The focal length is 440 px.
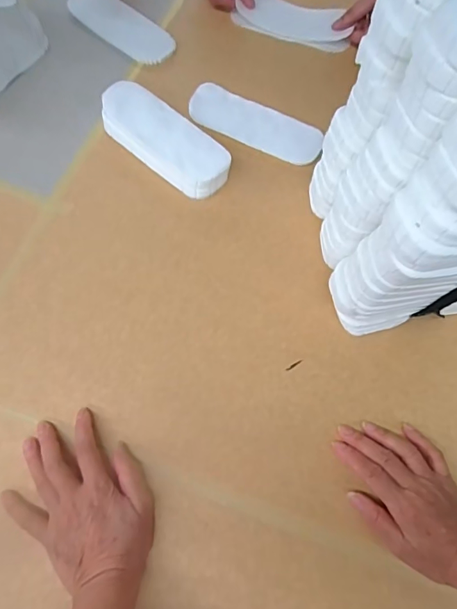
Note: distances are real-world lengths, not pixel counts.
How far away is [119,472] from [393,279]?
31.4 centimetres

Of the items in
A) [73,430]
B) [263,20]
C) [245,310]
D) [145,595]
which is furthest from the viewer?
[263,20]

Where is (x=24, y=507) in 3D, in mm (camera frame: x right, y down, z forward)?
(-193, 192, 422)

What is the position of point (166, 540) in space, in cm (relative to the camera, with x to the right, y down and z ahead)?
(-5.9, 22.6, 42.6)

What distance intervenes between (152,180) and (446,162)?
1.225 ft

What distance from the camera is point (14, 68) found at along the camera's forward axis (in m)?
0.61

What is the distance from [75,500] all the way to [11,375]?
155mm

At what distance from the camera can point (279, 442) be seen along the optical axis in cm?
46.5

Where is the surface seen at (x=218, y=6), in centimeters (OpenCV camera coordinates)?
(-1.4, -44.9, 66.3)

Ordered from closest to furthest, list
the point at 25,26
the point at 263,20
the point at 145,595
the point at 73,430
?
the point at 145,595
the point at 73,430
the point at 25,26
the point at 263,20

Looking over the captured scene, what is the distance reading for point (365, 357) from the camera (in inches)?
19.65

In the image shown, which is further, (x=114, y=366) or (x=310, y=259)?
(x=310, y=259)

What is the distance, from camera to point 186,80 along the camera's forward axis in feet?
2.06

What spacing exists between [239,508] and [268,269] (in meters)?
0.27

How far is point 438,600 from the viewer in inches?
16.30

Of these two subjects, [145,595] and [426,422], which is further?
[426,422]

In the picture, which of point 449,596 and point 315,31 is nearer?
point 449,596

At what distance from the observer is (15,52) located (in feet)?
1.96

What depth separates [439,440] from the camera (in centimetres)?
46.9

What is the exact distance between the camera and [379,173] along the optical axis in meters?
0.38

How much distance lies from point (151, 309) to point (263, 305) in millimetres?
130

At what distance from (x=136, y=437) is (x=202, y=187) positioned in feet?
0.99

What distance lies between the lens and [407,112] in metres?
0.34
